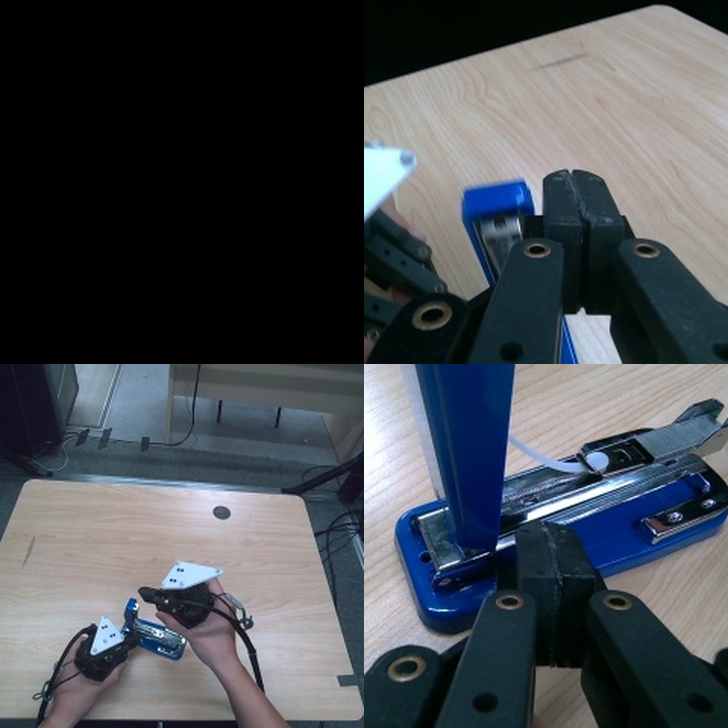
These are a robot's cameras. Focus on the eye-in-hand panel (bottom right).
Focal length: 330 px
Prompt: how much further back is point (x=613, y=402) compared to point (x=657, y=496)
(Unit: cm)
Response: About 6.1 centimetres.

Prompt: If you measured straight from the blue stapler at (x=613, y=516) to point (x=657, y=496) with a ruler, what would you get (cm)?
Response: About 2.2 centimetres.

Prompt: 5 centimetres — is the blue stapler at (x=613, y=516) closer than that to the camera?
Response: Nope.

